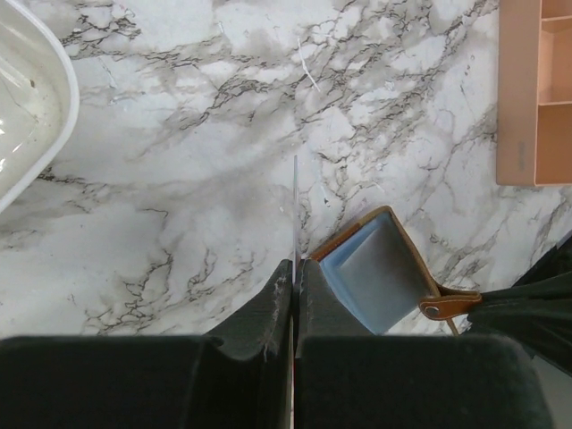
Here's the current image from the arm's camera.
Please verify whether the lens is less than 9 in from the spot at pixel (377, 163). Write 1 for yes and 0 for no.
Answer: 0
Relative to the camera, is the spot at pixel (36, 93) nearer than the spot at pixel (203, 195)? Write 1 for yes and 0 for no.
Answer: 1
what is distance of the spot at pixel (49, 242) to the camera
Answer in inches.
Answer: 8.4
Measure the straight-line distance from the spot at pixel (131, 277) to the spot at pixel (274, 139). Answer in inches.
Answer: 5.0
What's the depth of the spot at pixel (131, 277) in this frame in inches?
Answer: 9.2
What's the depth of the spot at pixel (274, 139) in this frame in inches?
Answer: 10.7
i need the depth for the spot at pixel (312, 195)
Answer in inches.
Answer: 11.5
